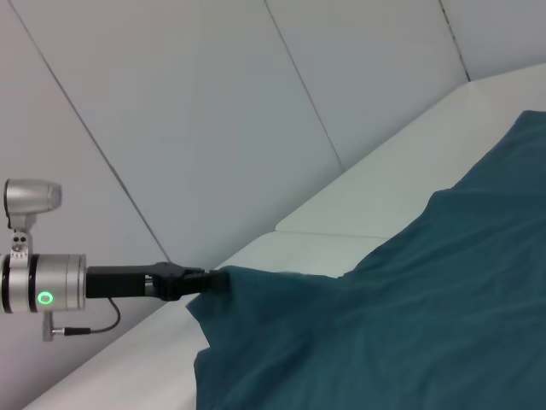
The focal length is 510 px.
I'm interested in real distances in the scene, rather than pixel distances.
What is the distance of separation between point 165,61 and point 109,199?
0.243 m

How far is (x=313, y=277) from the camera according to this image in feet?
1.811

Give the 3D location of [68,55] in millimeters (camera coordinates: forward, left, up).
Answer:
(781, 312, 228)

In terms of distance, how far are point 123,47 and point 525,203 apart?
24.53 inches

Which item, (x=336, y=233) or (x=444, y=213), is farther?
(x=336, y=233)

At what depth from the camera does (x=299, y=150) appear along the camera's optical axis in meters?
0.993

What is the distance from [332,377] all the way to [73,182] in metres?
0.534

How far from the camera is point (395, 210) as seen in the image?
2.326 feet

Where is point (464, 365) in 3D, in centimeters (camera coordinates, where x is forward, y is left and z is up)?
(38.0, -13.6, -11.5)

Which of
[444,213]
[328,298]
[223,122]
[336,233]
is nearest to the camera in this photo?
[328,298]

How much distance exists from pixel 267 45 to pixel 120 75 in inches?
10.92

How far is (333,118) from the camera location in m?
1.029

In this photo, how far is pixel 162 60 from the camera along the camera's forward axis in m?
0.852

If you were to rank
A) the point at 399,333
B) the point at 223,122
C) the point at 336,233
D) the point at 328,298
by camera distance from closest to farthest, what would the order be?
the point at 399,333
the point at 328,298
the point at 336,233
the point at 223,122

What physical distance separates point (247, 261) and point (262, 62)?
1.232ft

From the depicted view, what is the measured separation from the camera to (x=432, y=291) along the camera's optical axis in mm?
477

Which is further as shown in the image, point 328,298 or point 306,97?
point 306,97

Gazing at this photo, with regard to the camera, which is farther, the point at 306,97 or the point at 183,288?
the point at 306,97

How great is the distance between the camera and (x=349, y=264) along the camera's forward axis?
63.3 centimetres

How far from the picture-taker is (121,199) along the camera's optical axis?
0.830 metres

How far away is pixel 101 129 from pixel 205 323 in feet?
1.271

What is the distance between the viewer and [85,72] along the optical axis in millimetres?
794

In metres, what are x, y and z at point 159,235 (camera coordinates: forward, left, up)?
(0.868, 0.197, -0.047)
